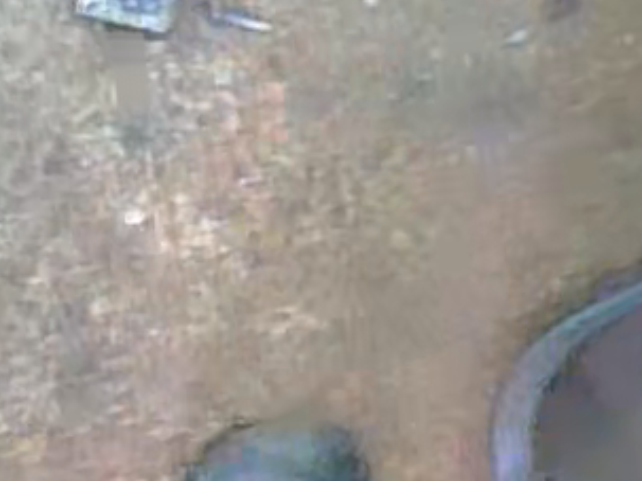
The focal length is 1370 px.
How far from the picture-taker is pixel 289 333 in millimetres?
843

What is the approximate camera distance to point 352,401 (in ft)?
2.80

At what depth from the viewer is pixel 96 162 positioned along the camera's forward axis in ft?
2.69

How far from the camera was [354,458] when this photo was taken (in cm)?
82.2

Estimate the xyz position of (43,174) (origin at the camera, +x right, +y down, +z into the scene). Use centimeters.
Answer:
(-16.7, -4.0, 82.0)

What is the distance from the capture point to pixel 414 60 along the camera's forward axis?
0.82 meters

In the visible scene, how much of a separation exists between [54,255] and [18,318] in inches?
1.78

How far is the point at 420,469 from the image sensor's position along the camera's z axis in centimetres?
86.1

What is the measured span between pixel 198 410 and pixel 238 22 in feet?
0.78

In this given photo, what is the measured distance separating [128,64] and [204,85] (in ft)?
0.15

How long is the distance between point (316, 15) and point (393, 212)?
0.13m

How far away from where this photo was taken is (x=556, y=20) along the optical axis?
2.713ft

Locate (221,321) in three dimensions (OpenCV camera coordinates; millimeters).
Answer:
(-61, 49, 840)

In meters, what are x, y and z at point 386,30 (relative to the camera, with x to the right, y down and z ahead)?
(0.039, -0.125, 0.815)

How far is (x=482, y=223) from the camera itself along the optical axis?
841 mm

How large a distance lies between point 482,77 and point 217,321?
218 millimetres

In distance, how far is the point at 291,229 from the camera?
2.734 feet

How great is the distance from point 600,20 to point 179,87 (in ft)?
0.85
